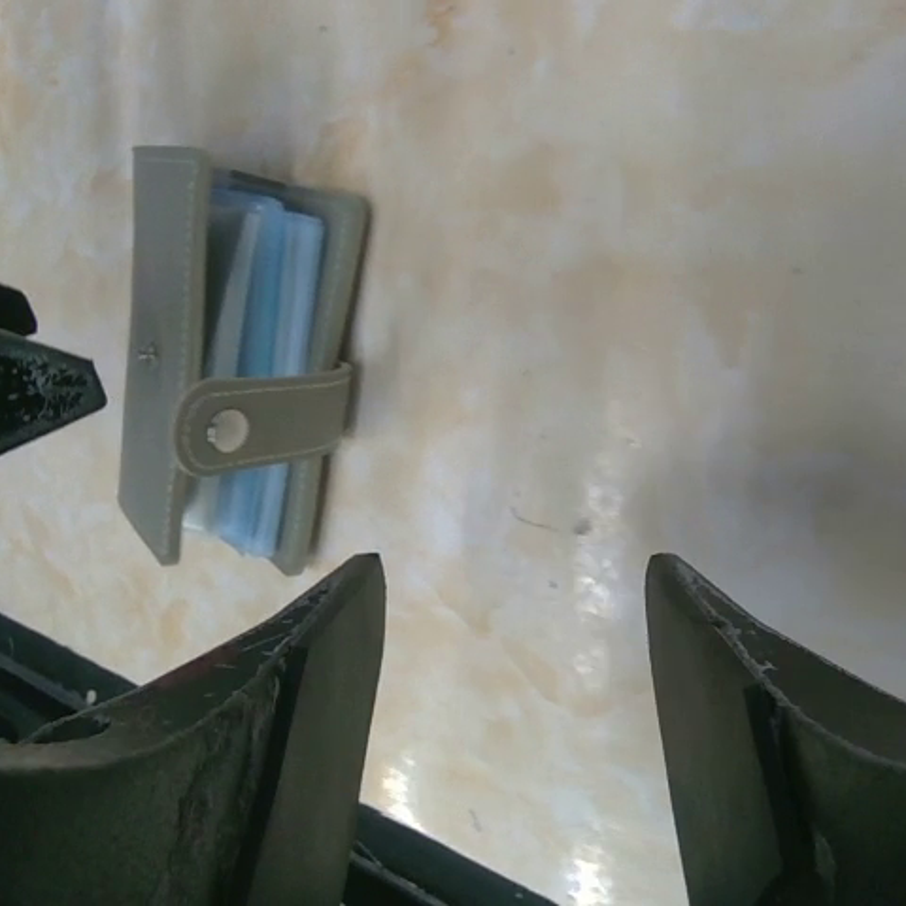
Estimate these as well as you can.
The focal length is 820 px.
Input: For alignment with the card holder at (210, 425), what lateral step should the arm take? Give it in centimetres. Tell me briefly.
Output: It's 6.8cm to the left.
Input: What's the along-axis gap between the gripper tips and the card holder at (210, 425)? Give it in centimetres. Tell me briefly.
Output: Approximately 4.2cm.
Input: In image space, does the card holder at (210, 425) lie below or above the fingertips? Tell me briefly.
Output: In the picture, the card holder at (210, 425) is above the fingertips.
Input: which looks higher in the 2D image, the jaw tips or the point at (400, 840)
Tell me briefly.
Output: In the 2D image, the jaw tips appear higher than the point at (400, 840).
